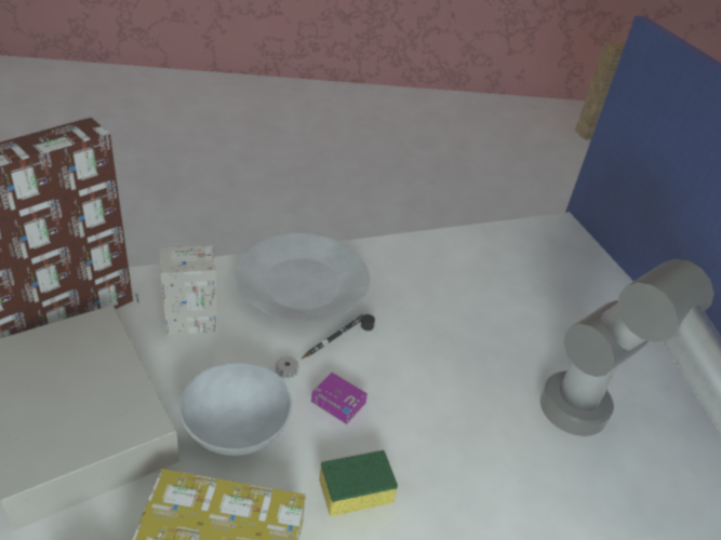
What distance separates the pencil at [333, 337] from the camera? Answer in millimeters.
1119 millimetres
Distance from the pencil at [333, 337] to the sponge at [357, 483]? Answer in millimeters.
286 millimetres
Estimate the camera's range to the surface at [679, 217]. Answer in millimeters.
1194 millimetres
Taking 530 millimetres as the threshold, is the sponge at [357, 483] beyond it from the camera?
Yep
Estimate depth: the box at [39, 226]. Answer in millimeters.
945 millimetres
